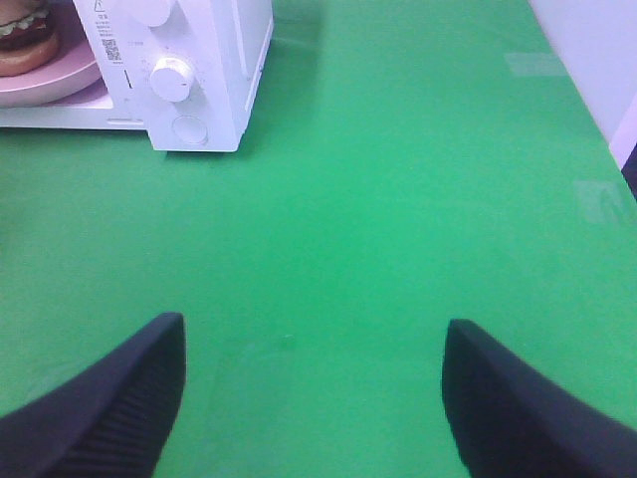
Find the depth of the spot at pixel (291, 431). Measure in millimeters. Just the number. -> 343
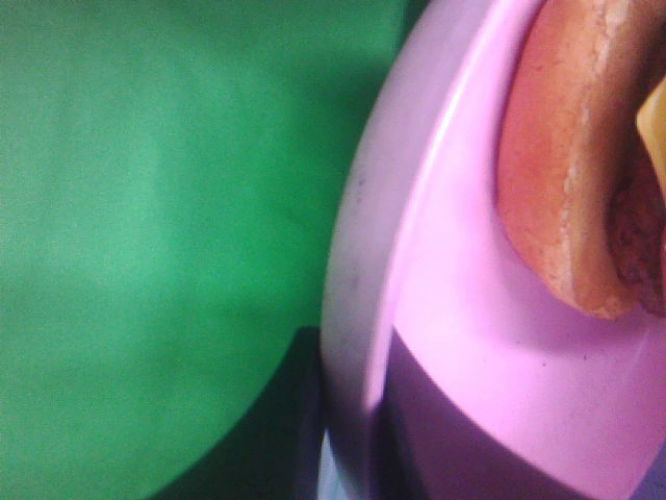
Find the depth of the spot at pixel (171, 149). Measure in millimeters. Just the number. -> 178
